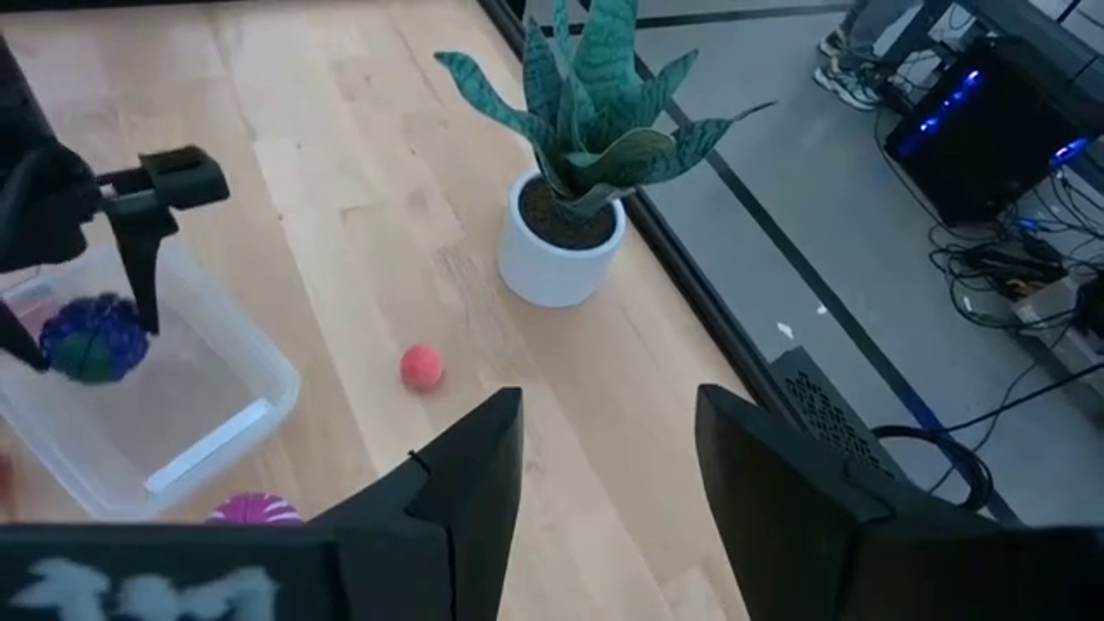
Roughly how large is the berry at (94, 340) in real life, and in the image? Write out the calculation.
True size ≈ 5.1 cm
Endpoints: (74, 300), (115, 382)
Size in pixels = sqrt((115 - 74)^2 + (382 - 300)^2) = 92 px
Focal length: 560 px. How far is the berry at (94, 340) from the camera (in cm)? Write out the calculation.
Distance from the camera = focal length * true size / size in pixels = 560 * 5.1 / 92 = 31.0 cm
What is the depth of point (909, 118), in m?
2.223
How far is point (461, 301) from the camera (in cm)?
45.8
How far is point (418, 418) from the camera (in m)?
0.399
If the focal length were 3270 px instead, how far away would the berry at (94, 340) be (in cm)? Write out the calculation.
Distance from the camera = focal length * true size / size in pixels = 3270 * 5.1 / 92 = 181.3 cm
